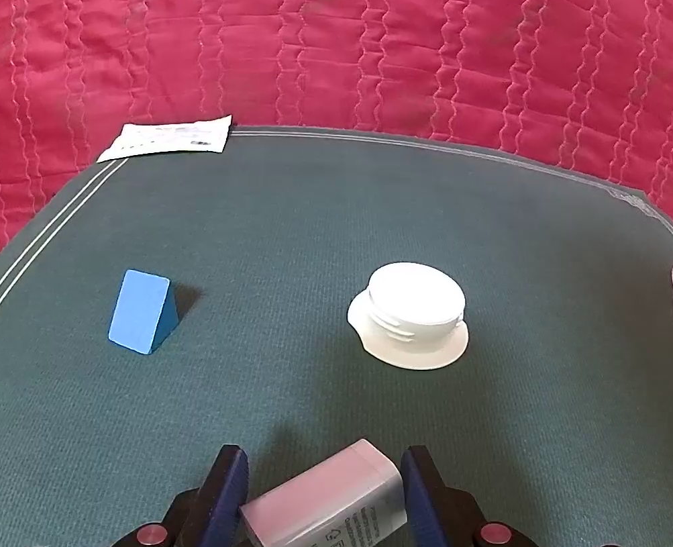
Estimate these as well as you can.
**Of the surface at column 568, row 90 and the surface at column 169, row 174, which one is farther from the camera?**
That's the surface at column 568, row 90.

**What is the distance between the camera and the surface at column 490, row 95? I need it in cm.**
About 49 cm from the camera.

**I'd like the distance from the camera to the surface at column 419, row 515. I need it in cm.**
Its depth is about 8 cm.

**Okay, the surface at column 314, row 90 versus the surface at column 550, row 439: which one's closer to the camera?**
The surface at column 550, row 439, it seems.

**distance camera the surface at column 644, row 150
I need it in cm.**
The depth is 50 cm.

**Compute the norm of the vector from the surface at column 568, row 90 to the surface at column 169, row 174. I need it in cm.**
Around 52 cm, point to point.

